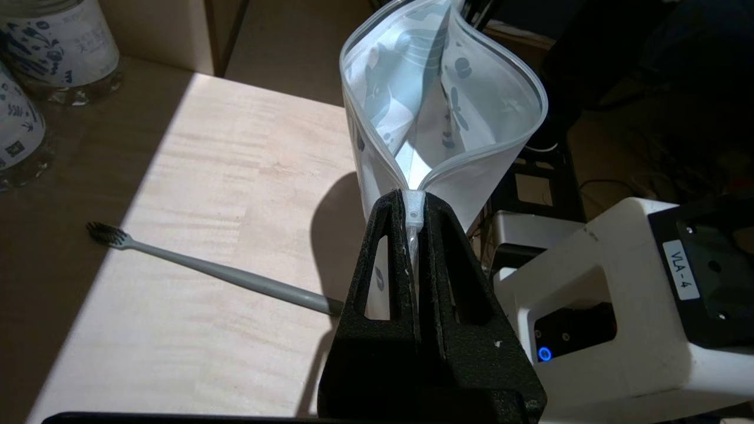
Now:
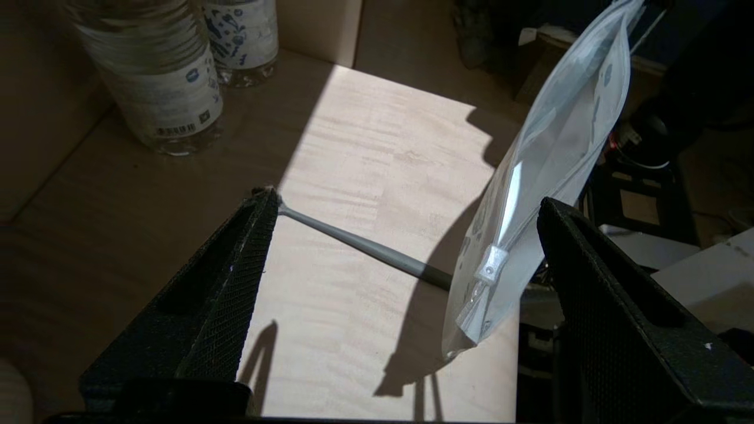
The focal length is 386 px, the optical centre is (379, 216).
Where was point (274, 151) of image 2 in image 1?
[120, 176]
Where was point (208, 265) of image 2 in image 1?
on the gripper
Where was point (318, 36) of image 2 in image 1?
[167, 43]
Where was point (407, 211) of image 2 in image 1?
[272, 228]
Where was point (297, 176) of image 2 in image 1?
[147, 203]
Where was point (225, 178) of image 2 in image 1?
[58, 213]
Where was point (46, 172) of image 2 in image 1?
out of view
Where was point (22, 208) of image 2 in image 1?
out of view
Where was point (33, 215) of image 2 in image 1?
out of view
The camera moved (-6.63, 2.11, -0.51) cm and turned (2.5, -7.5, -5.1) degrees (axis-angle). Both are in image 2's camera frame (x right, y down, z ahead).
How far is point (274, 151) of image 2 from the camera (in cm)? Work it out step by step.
Match in image 1: (120, 176)
Lens distortion: small
With the camera's turn undone = (120, 176) rotated by (-2.5, 7.5, 5.1) degrees = (192, 176)
Shift in x = 192 − 274 = -82 px
Pixels from centre = 192 − 379 = -187 px
Depth = (focal length × move right − pixels from centre × move ahead) / shift = (386 × (-6.63) − (-187) × (-0.51)) / (-82) = (-2559.18 − 95.37) / (-82) = -2654.55 / (-82) = 32.4 cm
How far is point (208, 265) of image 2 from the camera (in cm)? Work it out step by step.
Match in image 1: it moves with the camera, so can't triangulate
Depth by eye ≈ 8.9 cm
